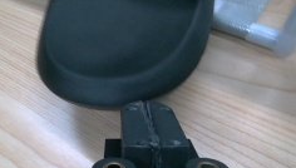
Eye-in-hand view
Has pixel column 50, row 94 got more than 0.09 metres of space between it and the camera?
1: Yes 2: No
1
how far between pixel column 34, row 19 and pixel column 94, row 2
1: 0.334 metres 2: 0.045 metres 3: 0.088 metres 4: 0.171 metres
3
Estimate depth: pixel column 34, row 19.
1: 0.108 metres 2: 0.213 metres 3: 0.152 metres
2
does the camera sit more than 0.072 metres from pixel column 47, row 44
1: No 2: Yes
2
